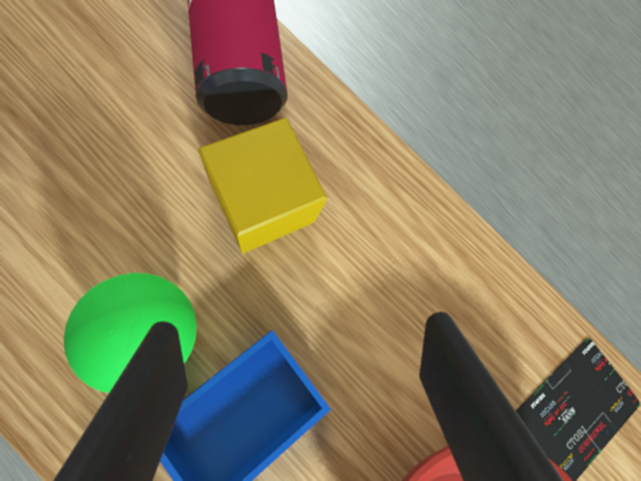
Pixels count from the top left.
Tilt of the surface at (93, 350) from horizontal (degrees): 22°
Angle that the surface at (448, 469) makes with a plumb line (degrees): 52°
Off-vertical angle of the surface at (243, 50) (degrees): 84°
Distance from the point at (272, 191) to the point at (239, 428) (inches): 5.1 inches
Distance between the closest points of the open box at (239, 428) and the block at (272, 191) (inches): 1.9 inches
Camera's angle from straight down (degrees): 16°
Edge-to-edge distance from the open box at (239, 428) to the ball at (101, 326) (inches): 0.6 inches
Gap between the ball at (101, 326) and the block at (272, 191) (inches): 1.5 inches
